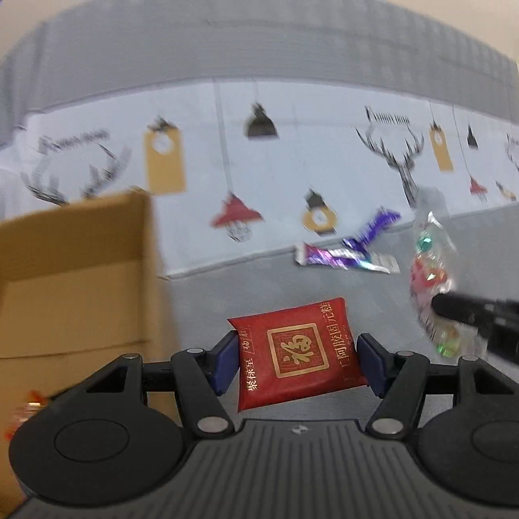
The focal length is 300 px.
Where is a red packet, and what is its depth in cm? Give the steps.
Position in the image: (300, 352)
Endpoints: (240, 364), (353, 340)
Apparent size = √((353 − 240)² + (364 − 340)²) = 116 px
True size ≈ 5.6 cm
Distance = focal length × true size / apparent size = 300 × 5.6 / 116 = 14.5 cm
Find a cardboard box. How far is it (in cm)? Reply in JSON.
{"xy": [78, 298], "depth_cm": 29.1}
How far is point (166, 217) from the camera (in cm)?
40.1
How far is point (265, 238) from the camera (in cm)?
44.6
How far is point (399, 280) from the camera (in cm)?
42.8
